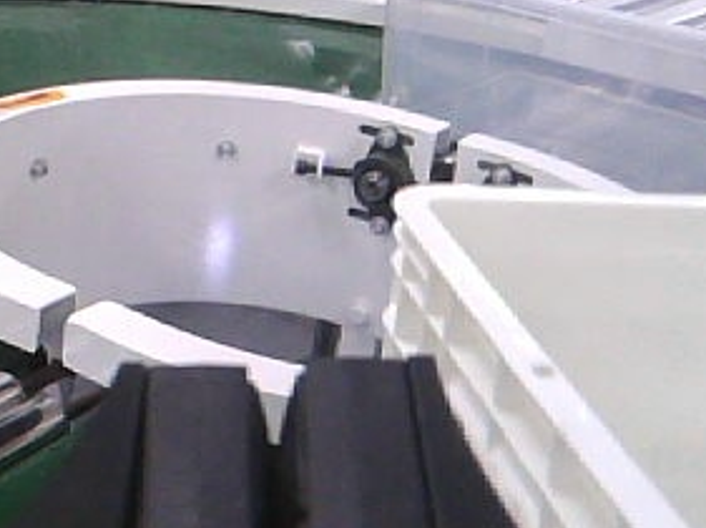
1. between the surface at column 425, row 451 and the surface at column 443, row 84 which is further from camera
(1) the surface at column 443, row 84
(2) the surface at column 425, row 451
(1) the surface at column 443, row 84
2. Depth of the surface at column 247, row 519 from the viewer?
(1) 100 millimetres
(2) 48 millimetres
(1) 100 millimetres
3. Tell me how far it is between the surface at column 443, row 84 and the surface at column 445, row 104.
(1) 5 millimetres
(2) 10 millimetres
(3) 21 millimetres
(3) 21 millimetres
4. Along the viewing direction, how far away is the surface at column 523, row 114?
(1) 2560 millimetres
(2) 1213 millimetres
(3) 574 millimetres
(2) 1213 millimetres
